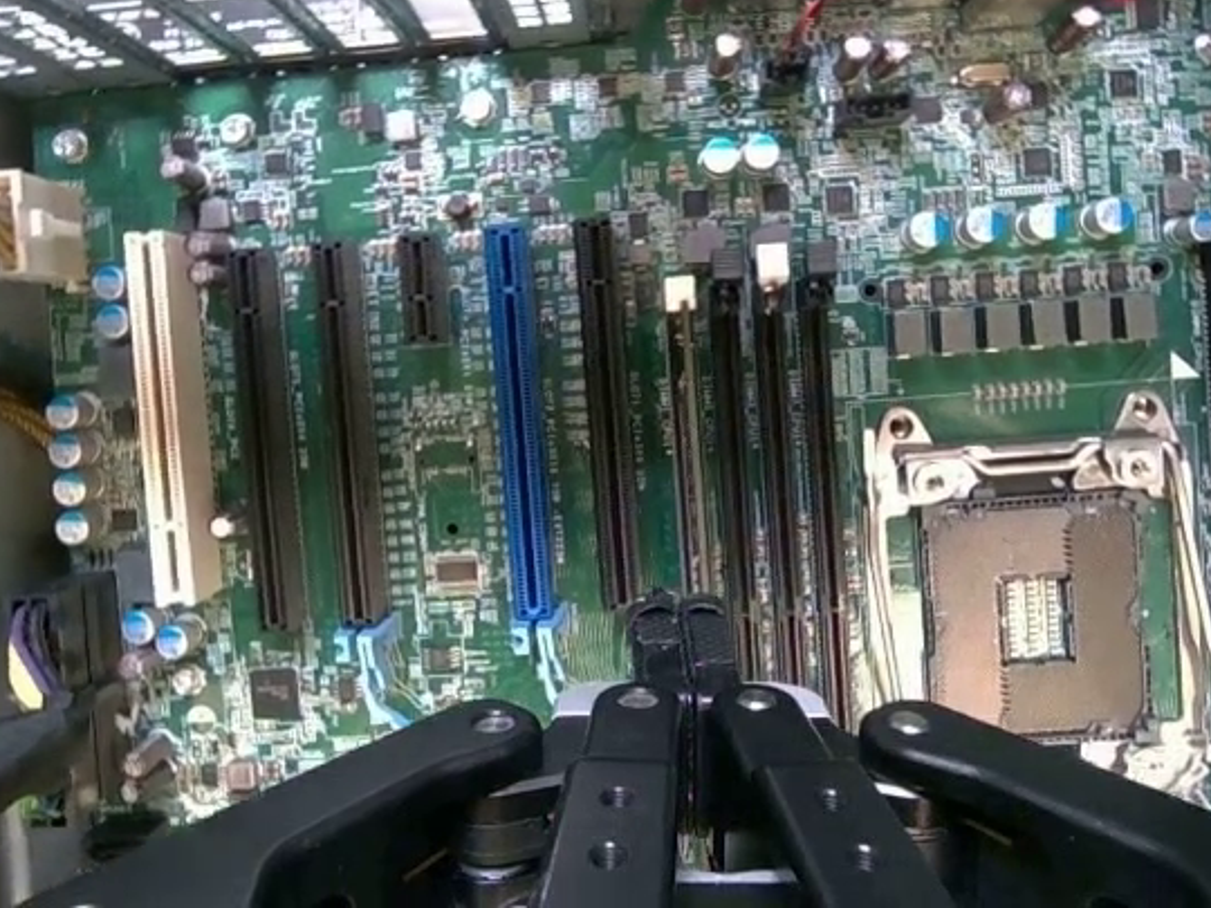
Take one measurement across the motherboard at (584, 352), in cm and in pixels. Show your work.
Actual span: about 27.6 cm
Opposite edges: (54, 357), (1209, 347)
Span in pixels = sqrt((1209 - 54)^2 + (357 - 347)^2) = 1155 px
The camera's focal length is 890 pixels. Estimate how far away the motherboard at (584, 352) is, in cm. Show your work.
Distance = focal length * actual span / span in pixels = 890 * 27.6 / 1155 = 21.3 cm
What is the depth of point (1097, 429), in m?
0.204
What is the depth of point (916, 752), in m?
0.097
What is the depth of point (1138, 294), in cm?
20.0
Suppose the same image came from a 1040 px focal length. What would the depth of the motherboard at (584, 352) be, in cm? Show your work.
Distance = focal length * actual span / span in pixels = 1040 * 27.6 / 1155 = 24.9 cm
